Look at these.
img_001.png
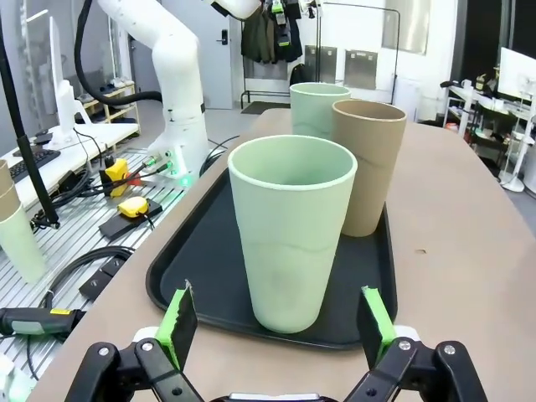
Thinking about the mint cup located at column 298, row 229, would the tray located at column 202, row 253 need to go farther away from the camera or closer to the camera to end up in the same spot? closer
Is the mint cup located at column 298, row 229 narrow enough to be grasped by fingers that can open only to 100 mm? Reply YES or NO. YES
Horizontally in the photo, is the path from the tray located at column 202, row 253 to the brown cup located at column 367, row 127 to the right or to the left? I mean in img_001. right
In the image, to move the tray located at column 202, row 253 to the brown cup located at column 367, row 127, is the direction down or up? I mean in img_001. up
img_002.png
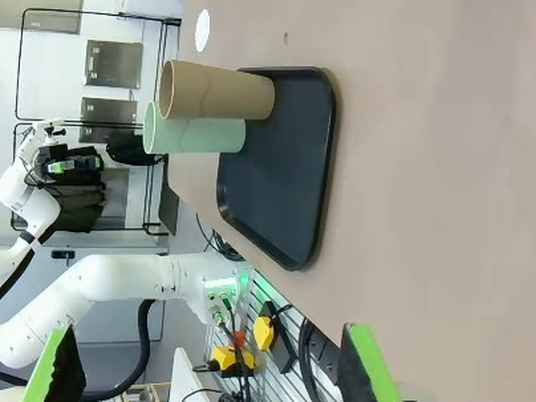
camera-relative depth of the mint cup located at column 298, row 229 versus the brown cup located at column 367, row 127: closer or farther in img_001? closer
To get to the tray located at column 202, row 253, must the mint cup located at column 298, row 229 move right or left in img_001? left
